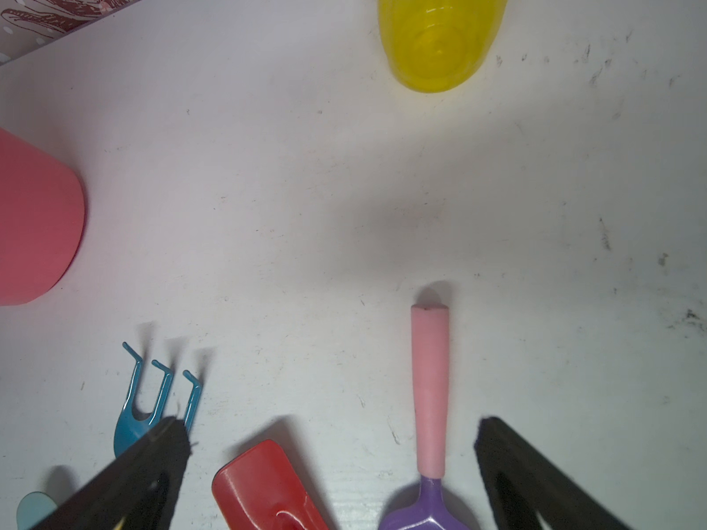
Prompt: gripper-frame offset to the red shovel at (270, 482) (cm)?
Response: 4.7 cm left, then 14.3 cm down, then 6.4 cm forward.

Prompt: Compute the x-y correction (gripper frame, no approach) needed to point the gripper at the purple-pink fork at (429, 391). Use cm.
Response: 6.2 cm right, then 6.9 cm down.

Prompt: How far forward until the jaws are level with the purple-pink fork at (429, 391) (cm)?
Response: 7.6 cm.

